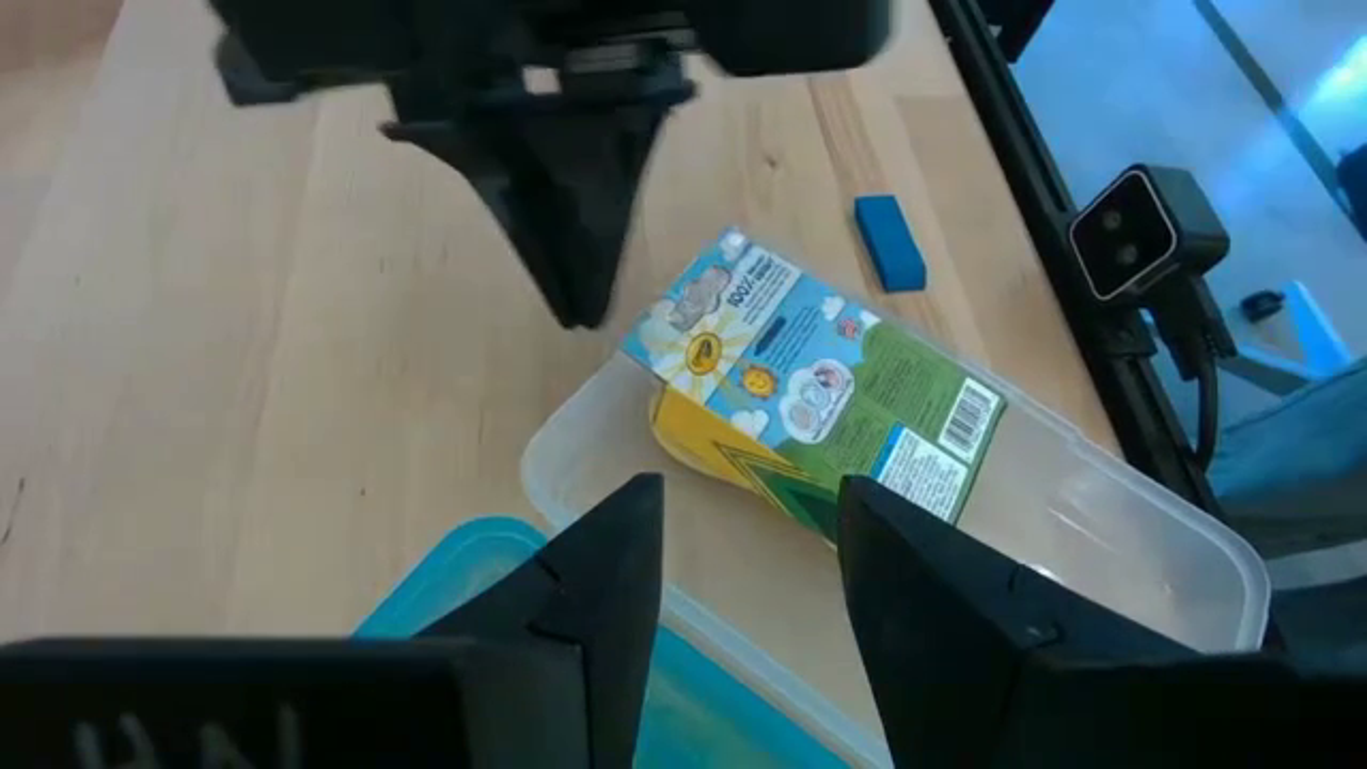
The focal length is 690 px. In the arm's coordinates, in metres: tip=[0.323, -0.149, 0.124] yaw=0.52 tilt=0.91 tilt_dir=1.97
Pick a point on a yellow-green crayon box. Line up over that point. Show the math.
Yellow-green crayon box: at (814, 398)
Going straight down, the gripper lands at: (659, 664)
Offset right in the picture ≈ 0.042 m
Offset up in the picture ≈ 0.074 m
Picture right, in the arm's axes = (cos(yaw), sin(yaw)) = (cos(0.52), sin(0.52)) = (0.868, 0.497)
Picture up, in the arm's axes = (-sin(yaw), cos(yaw)) = (-0.497, 0.868)
Move = offset right × picture right + offset up × picture up = 0.042 × (0.868, 0.497) + 0.074 × (-0.497, 0.868) = (0.000, 0.085) m
Goal = tip + move = (0.323, -0.149) + (0.000, 0.085) = (0.323, -0.064) m
Length of the move = √(0.000² + 0.085²) = 0.085 m
Already lined up (within 0.02 m)? 0.085 ≥ 0.02, so no
